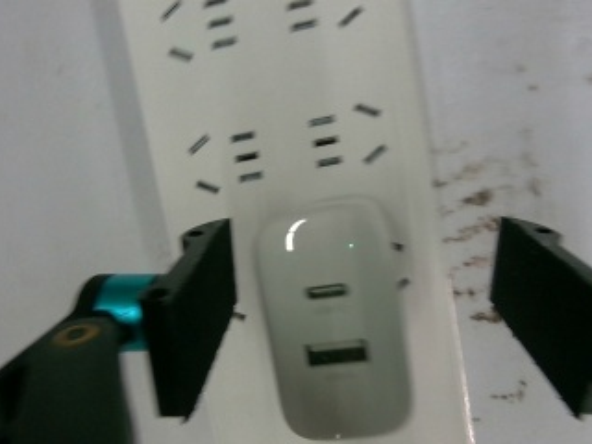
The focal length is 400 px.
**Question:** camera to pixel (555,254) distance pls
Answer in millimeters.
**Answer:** I'd say 76 mm.

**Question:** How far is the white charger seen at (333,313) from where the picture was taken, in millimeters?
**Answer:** It's about 106 mm away.

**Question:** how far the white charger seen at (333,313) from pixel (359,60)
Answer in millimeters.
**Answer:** They're about 75 mm apart.

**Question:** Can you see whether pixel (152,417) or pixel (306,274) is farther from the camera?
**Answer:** Pixel (152,417) is the more distant one.

